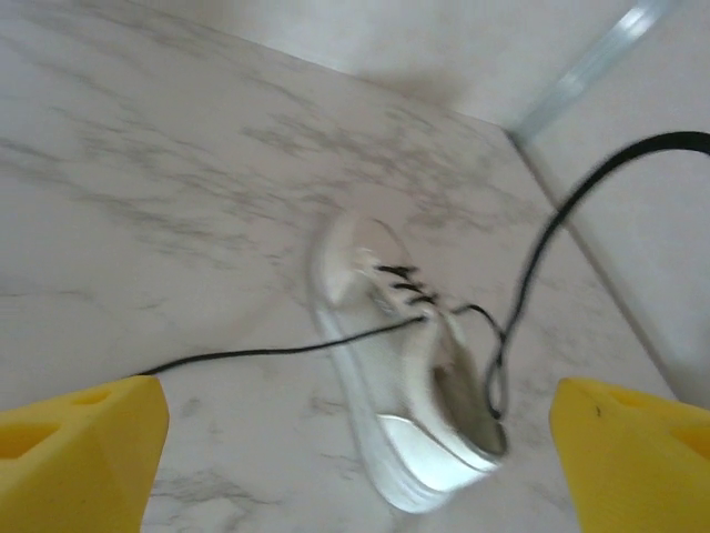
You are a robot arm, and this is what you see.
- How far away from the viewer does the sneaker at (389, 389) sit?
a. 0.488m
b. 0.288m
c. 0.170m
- b
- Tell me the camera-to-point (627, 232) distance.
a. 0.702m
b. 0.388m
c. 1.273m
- a
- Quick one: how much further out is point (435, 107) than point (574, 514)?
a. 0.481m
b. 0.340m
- b
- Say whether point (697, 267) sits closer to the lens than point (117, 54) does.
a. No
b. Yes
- a
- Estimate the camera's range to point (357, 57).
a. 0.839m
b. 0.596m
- b
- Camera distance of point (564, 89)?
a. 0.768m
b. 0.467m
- a
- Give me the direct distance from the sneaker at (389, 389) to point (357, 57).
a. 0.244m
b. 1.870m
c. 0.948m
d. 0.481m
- d
